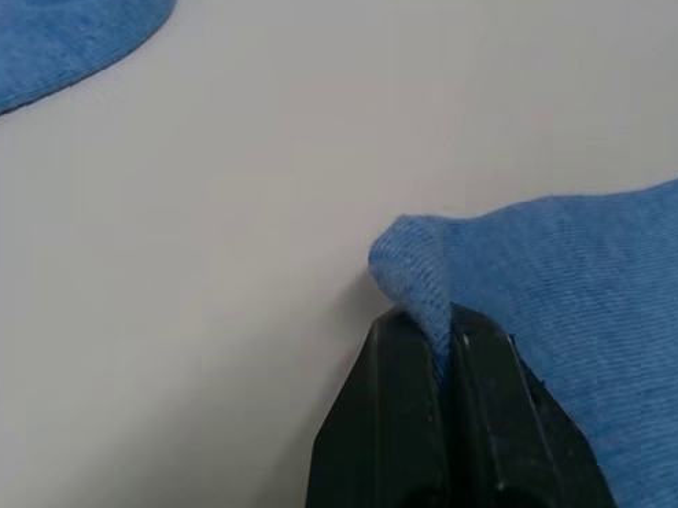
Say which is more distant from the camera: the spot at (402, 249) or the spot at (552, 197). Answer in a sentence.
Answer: The spot at (552, 197) is the more distant one.
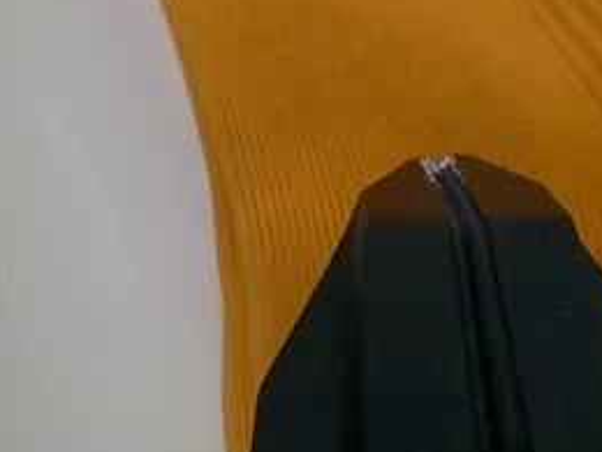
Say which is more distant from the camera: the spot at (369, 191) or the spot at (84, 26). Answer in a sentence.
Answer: The spot at (84, 26) is the more distant one.
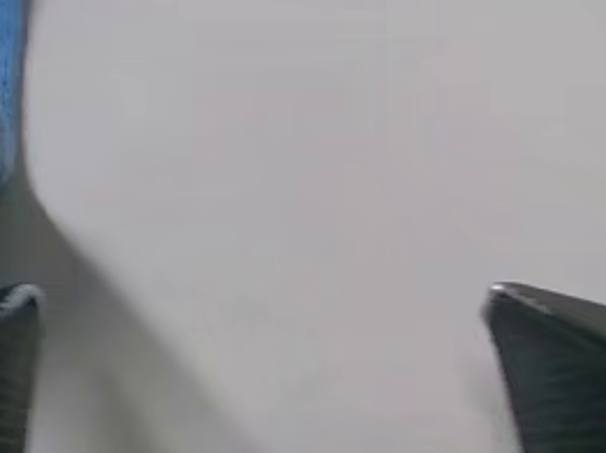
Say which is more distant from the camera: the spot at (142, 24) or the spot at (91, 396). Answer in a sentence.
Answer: The spot at (142, 24) is the more distant one.
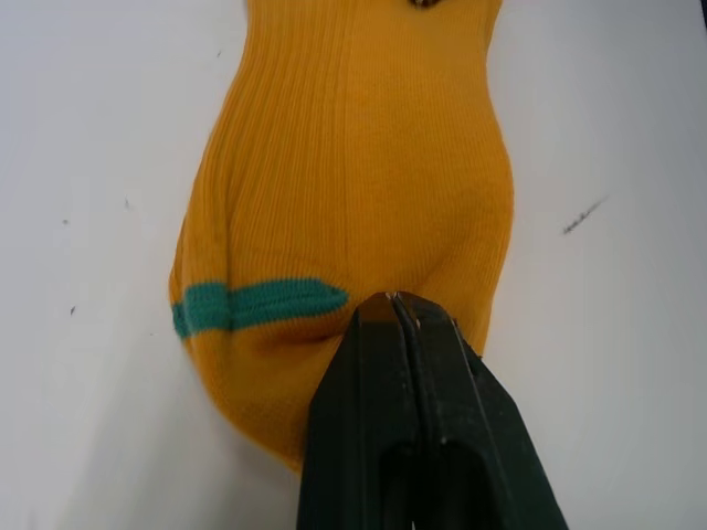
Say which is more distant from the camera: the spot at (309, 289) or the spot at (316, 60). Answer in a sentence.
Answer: The spot at (316, 60) is the more distant one.
